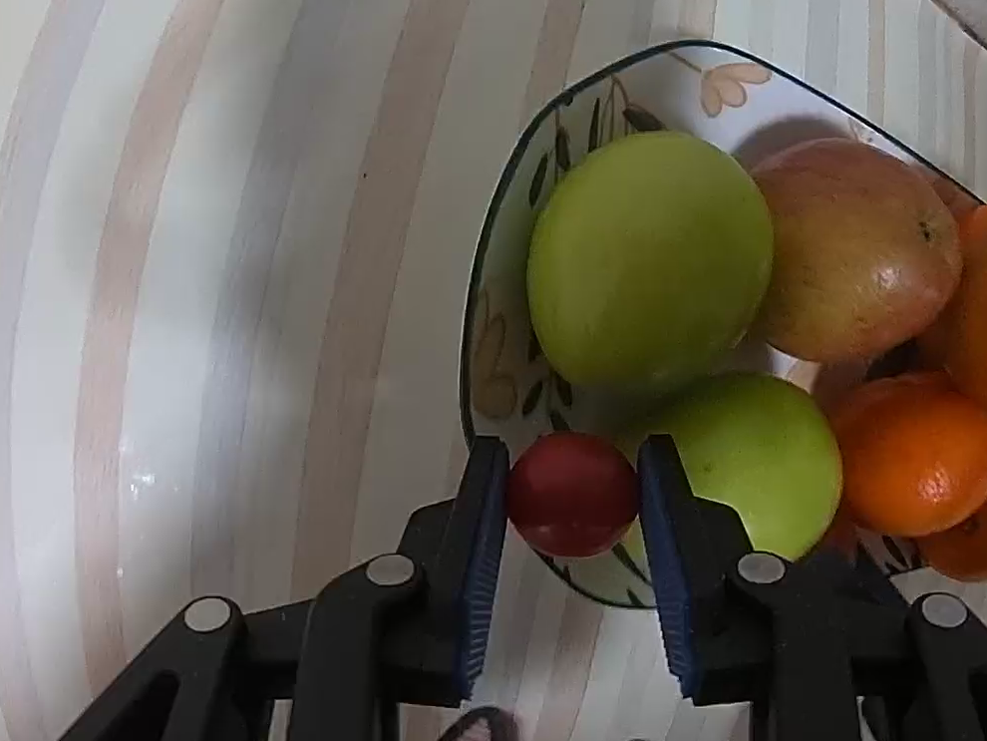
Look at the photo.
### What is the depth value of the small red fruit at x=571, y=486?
4.5 inches

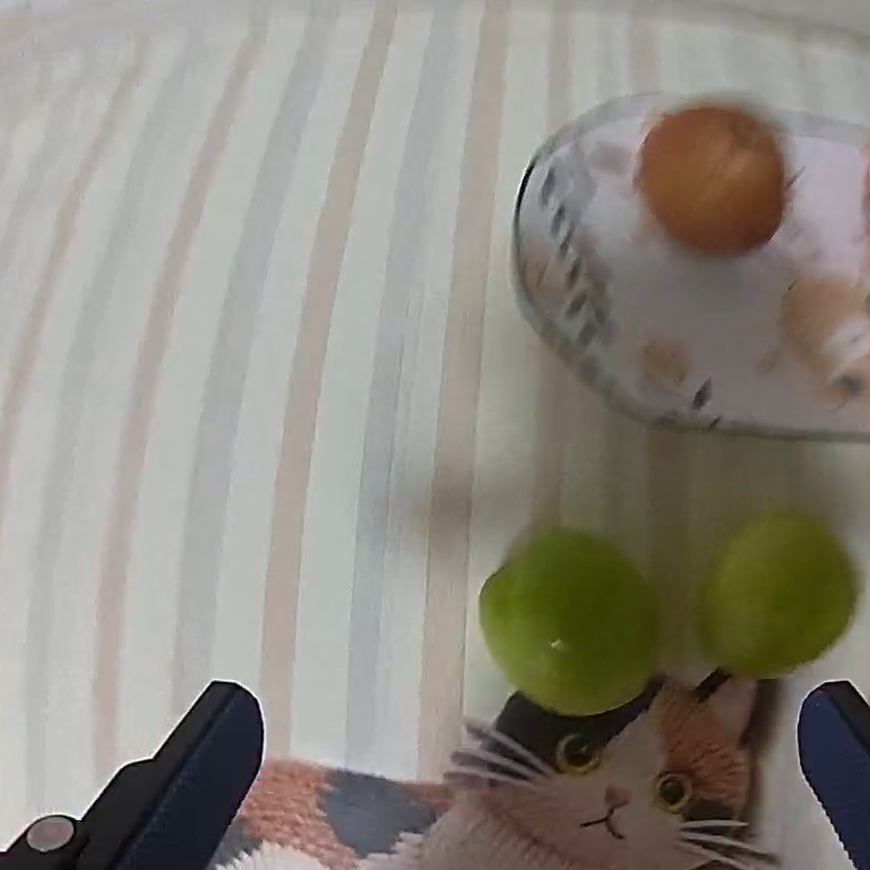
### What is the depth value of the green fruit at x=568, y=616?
8.1 inches

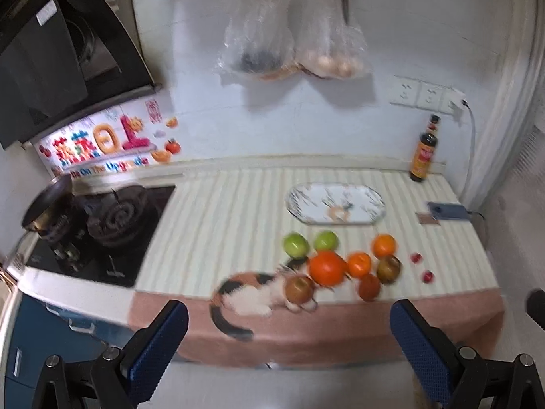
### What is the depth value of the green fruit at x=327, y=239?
21.9 inches

